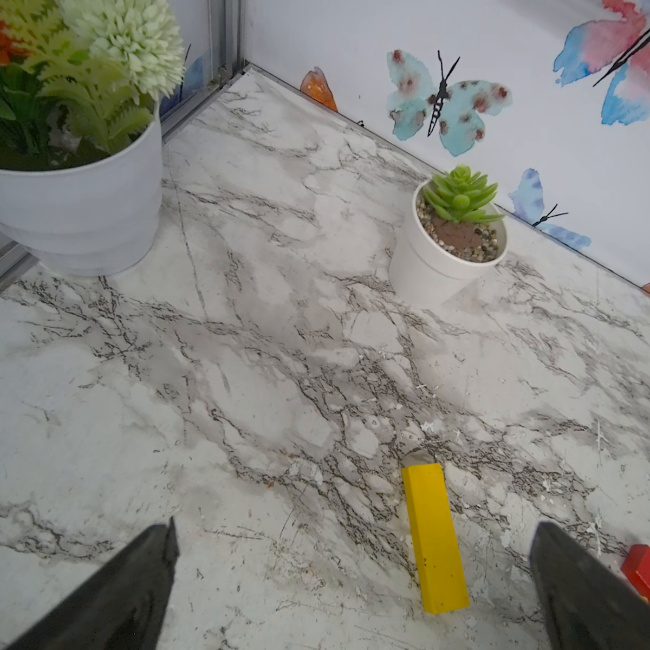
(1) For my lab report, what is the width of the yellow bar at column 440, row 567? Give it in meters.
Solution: ~0.032 m
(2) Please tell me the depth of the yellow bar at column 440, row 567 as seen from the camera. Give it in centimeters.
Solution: ~25.9 cm
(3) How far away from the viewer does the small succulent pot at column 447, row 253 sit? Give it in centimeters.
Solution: ~28.8 cm
